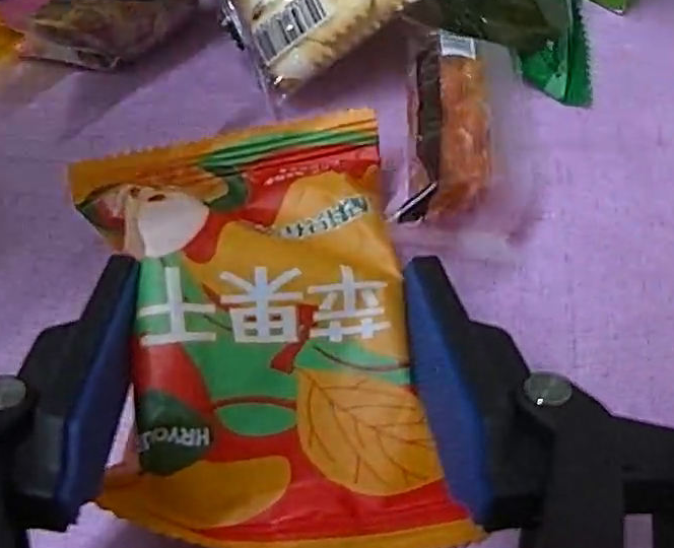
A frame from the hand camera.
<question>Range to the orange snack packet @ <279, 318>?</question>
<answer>11.4 cm.</answer>
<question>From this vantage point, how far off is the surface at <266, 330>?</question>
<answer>11.3 cm.</answer>
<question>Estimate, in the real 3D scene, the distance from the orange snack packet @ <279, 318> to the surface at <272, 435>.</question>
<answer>2.2 cm.</answer>
